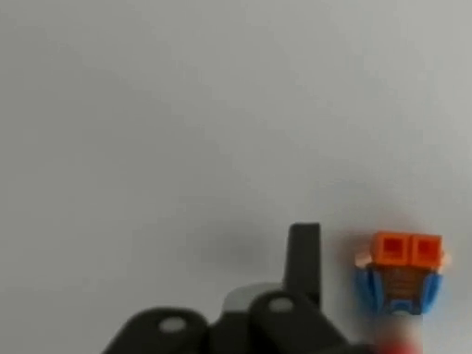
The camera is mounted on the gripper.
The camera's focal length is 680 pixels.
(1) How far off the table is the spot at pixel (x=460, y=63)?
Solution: about 0.0 in
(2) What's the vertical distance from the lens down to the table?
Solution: about 7.1 in
